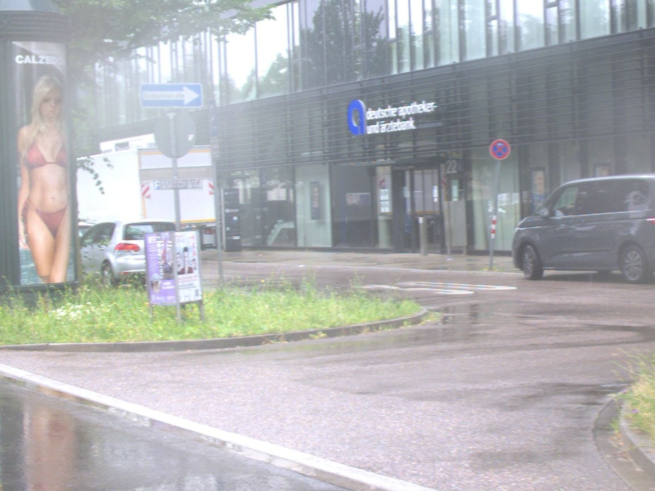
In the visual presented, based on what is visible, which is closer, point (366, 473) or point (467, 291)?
point (366, 473)

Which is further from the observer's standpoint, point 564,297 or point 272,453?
point 564,297

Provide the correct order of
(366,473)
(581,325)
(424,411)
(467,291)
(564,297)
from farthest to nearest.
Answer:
1. (467,291)
2. (564,297)
3. (581,325)
4. (424,411)
5. (366,473)

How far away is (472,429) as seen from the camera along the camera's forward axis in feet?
36.0

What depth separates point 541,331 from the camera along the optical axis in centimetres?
1880

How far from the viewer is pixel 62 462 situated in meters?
22.3

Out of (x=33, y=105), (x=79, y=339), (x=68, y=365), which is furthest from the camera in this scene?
(x=33, y=105)

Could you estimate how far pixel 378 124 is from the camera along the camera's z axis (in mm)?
44281

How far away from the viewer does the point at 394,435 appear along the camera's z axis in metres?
10.7

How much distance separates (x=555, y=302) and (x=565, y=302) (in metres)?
0.16

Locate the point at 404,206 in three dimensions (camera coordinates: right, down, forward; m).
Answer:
(2.53, -1.28, 51.31)

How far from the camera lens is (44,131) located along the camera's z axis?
873 inches

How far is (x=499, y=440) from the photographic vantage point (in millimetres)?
10283

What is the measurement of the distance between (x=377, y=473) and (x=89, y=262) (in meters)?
14.2

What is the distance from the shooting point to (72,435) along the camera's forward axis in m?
22.3

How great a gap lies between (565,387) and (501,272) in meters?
19.7

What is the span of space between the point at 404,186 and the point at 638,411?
130 ft

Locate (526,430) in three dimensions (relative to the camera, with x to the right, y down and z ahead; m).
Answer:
(1.39, 1.28, 10.89)

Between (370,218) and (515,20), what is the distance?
48.5 ft

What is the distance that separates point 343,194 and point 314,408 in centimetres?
4261

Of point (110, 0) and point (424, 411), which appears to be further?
point (110, 0)

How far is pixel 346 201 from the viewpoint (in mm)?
47776

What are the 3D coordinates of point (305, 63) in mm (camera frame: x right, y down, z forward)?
(-269, -2218, 19150)
